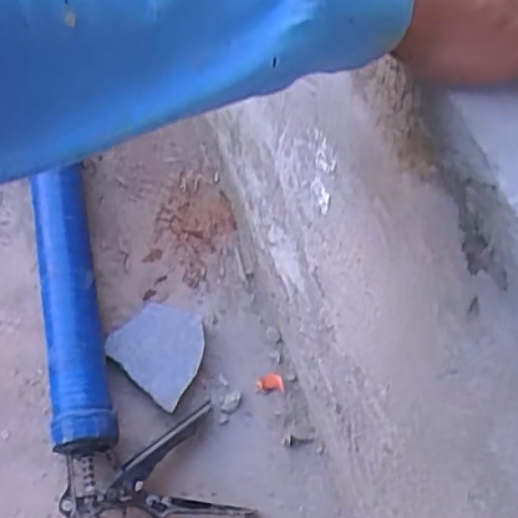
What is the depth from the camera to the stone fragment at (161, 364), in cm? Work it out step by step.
Opposite edges: (108, 336), (179, 403)
Physical size parallel to the image plane ≈ 9.3 cm
Size in the image = √((179 - 108)² + (403 - 336)²) = 98 px
Focal length ≈ 740 px
Distance from the camera = focal length × physical size / size in the image = 740 × 9.3 / 98 = 70.2 cm
